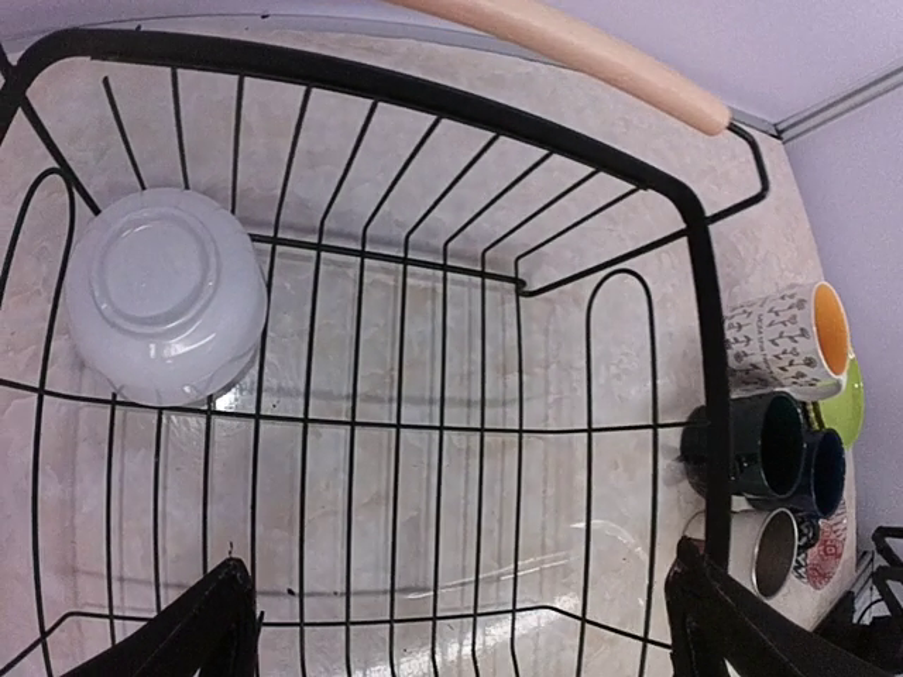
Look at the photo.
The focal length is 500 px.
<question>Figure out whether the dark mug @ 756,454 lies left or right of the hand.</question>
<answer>Right.</answer>
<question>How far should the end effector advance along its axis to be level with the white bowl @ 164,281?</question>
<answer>Roughly 11.8 centimetres.</answer>
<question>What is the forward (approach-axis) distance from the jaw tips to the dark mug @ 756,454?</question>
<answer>Roughly 18.6 centimetres.</answer>
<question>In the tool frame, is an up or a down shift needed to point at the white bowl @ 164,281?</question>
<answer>Up.</answer>
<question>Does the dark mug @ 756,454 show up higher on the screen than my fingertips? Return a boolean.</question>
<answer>True.</answer>
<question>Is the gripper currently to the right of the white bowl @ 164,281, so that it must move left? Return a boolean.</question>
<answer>True</answer>
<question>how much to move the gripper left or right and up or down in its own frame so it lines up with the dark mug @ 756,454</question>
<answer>Right by 22.8 centimetres, then down by 13.1 centimetres.</answer>
